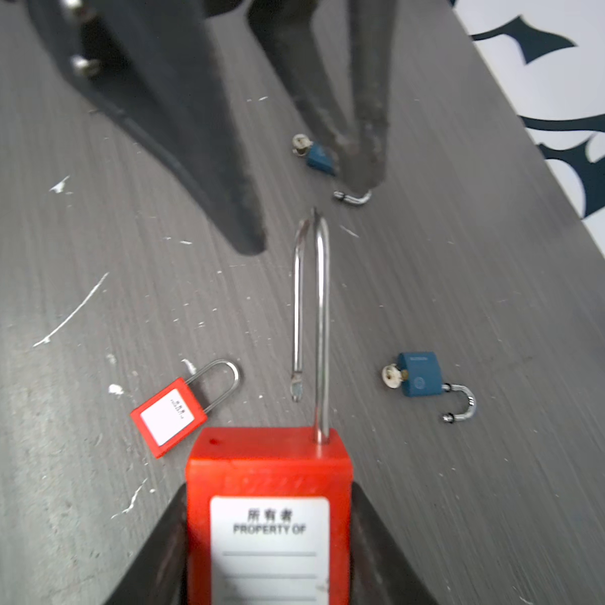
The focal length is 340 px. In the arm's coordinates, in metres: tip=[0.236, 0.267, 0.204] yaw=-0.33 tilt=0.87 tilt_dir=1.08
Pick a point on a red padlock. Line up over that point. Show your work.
Red padlock: at (268, 480)
Where the gripper would land: (265, 498)
Offset right in the image ≈ -0.003 m
Offset up in the image ≈ 0.005 m
Image right, in the arm's axes = (cos(yaw), sin(yaw)) = (cos(-0.33), sin(-0.33)) = (0.946, -0.324)
Image up, in the arm's axes = (-sin(yaw), cos(yaw)) = (0.324, 0.946)
Move = offset right * image right + offset up * image up = -0.003 * (0.946, -0.324) + 0.005 * (0.324, 0.946) = (-0.001, 0.006) m
New position = tip + move = (0.236, 0.267) + (-0.001, 0.006) = (0.235, 0.273) m
Length of the move = sqrt((-0.001)^2 + 0.006^2) = 0.006 m
Lined up already (within 0.02 m)? 0.006 < 0.02, so yes
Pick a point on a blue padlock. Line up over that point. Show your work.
Blue padlock: at (413, 372)
Where the gripper would land: (265, 498)
Offset right in the image ≈ 0.172 m
Offset up in the image ≈ 0.074 m
Image right, in the arm's axes = (cos(yaw), sin(yaw)) = (cos(-0.33), sin(-0.33)) = (0.946, -0.324)
Image up, in the arm's axes = (-sin(yaw), cos(yaw)) = (0.324, 0.946)
Move = offset right * image right + offset up * image up = 0.172 * (0.946, -0.324) + 0.074 * (0.324, 0.946) = (0.187, 0.014) m
New position = tip + move = (0.236, 0.267) + (0.187, 0.014) = (0.423, 0.281) m
Length of the move = sqrt(0.187^2 + 0.014^2) = 0.188 m
Lined up already (within 0.02 m)? 0.188 >= 0.02, so no
